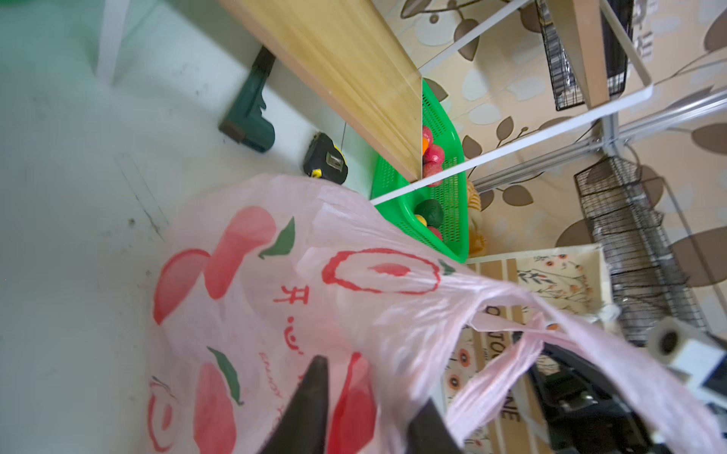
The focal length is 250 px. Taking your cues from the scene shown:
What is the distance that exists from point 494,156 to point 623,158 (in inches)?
27.85

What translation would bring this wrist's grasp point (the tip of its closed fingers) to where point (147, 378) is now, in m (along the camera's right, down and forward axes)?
(-0.181, 0.068, 0.119)

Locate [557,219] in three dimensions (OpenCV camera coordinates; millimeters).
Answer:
(575, -22, 748)

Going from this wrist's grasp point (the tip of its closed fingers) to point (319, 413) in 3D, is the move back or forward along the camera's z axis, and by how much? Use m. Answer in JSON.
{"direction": "back", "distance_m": 0.024}

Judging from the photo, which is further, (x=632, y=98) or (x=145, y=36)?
(x=145, y=36)

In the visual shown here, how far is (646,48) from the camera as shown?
36.1 centimetres

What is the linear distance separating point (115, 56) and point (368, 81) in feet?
0.726

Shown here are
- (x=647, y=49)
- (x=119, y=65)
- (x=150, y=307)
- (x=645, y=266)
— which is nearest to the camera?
(x=150, y=307)

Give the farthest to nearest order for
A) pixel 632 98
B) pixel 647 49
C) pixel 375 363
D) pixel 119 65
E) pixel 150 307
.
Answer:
pixel 647 49 → pixel 119 65 → pixel 150 307 → pixel 632 98 → pixel 375 363

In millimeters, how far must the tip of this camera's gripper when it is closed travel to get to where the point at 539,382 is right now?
241

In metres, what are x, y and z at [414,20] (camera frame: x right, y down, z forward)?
(0.101, -0.383, 0.500)

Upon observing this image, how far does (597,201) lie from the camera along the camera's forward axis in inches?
26.25

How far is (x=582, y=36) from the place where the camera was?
0.164 m

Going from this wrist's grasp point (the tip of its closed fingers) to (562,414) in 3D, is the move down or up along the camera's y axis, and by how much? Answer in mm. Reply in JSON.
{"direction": "down", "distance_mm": 106}

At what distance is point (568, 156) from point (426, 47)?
1.806ft

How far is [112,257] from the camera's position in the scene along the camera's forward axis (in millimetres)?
214

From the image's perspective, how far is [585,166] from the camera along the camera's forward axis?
736 millimetres

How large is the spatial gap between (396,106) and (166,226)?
0.279 meters

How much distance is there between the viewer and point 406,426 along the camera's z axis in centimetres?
7.0

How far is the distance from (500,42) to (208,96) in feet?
1.843

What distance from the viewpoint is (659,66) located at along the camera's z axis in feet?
1.779

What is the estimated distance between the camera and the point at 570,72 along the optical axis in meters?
0.397

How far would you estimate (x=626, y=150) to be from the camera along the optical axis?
0.683 meters

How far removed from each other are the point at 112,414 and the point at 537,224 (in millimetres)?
947

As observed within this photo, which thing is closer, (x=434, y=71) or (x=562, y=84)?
(x=562, y=84)

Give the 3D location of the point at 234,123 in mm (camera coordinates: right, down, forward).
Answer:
(-154, -116, 302)

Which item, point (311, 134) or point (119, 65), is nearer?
point (119, 65)
